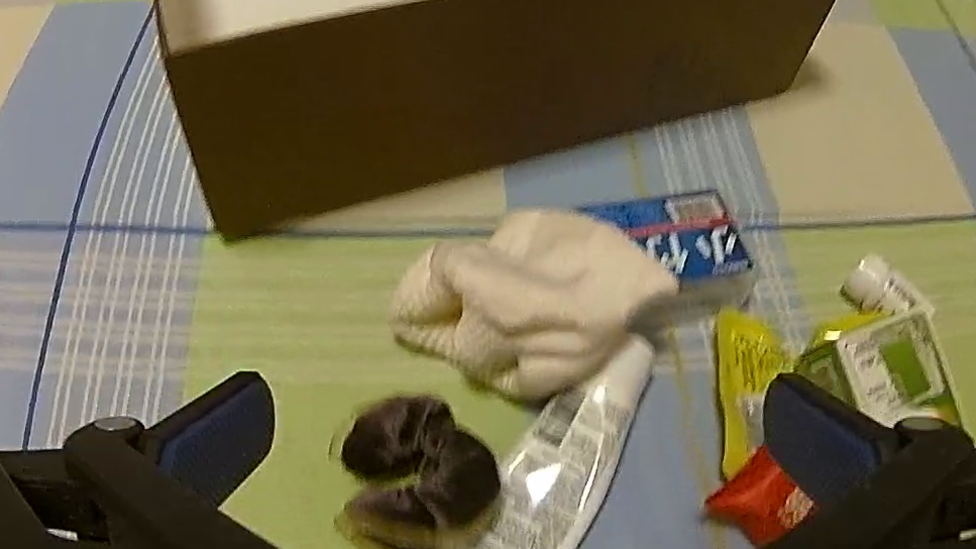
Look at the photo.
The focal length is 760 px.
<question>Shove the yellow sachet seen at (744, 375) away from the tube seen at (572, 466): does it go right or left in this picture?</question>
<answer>right</answer>
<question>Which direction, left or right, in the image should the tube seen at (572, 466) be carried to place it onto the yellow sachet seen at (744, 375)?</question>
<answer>right</answer>
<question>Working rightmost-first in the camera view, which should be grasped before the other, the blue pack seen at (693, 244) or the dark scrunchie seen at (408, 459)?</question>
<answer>the blue pack</answer>
